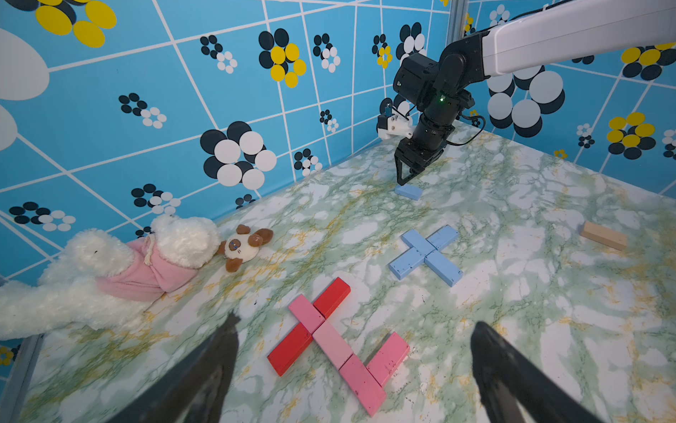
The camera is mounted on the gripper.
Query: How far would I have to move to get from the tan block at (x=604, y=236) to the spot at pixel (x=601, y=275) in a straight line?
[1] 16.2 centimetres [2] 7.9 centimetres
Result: 2
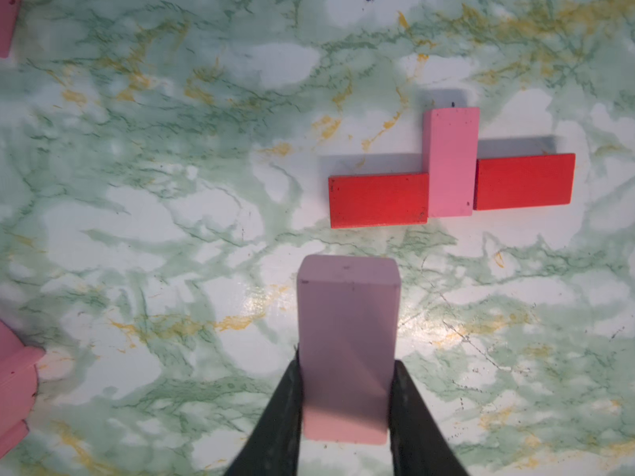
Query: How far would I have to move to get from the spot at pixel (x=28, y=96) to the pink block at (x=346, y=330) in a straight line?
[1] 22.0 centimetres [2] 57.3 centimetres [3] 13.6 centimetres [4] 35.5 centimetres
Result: 1
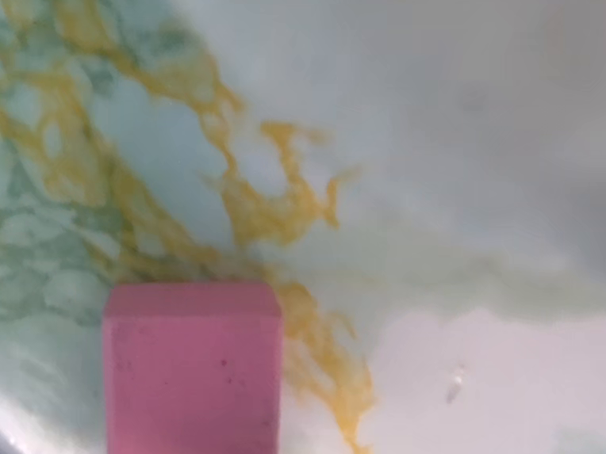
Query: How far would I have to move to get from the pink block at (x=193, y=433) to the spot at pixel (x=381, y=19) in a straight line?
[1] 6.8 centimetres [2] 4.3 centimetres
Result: 1
